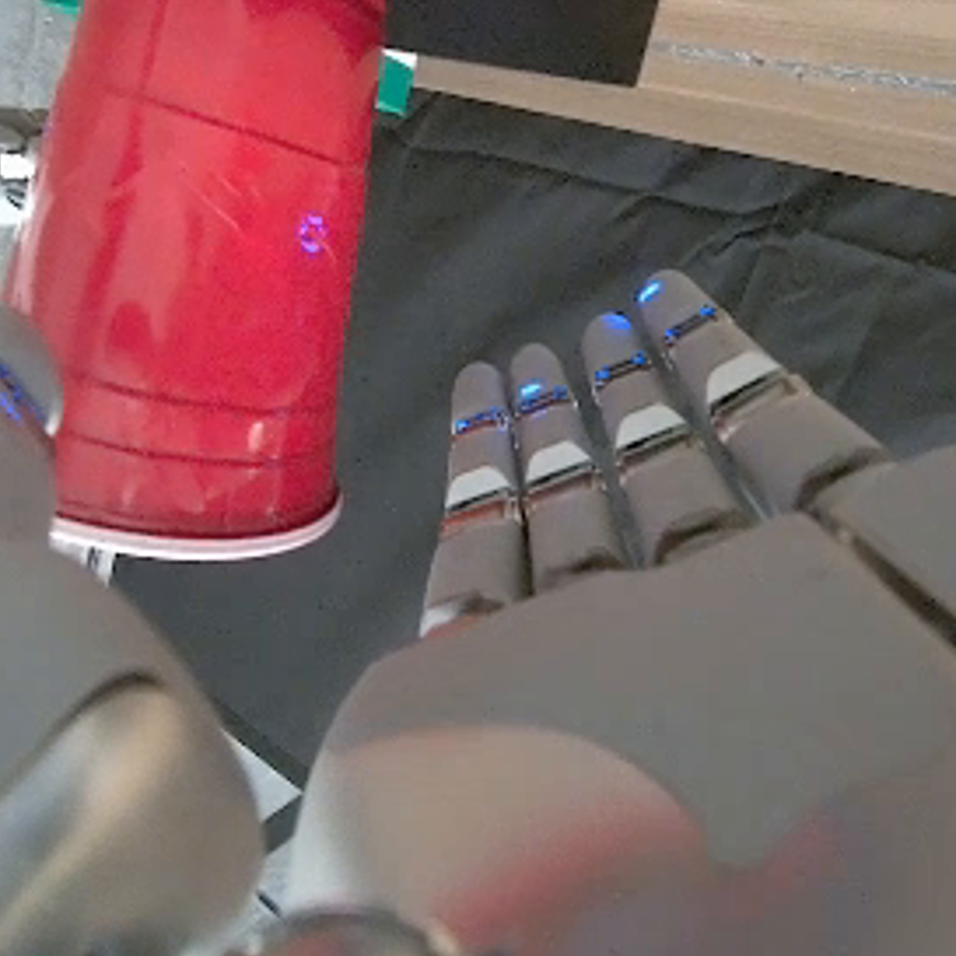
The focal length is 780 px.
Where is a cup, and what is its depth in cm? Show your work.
Location: (197, 236)
Endpoints: (34, 210), (358, 243)
Size in pixels = sqrt((358 - 34)^2 + (243 - 210)^2) = 326 px
Physical size: about 6.8 cm
Distance from the camera = focal length * physical size / size in pixels = 780 * 6.8 / 326 = 16.3 cm
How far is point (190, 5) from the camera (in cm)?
15.4
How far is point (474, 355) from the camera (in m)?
0.859
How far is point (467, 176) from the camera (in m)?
0.849
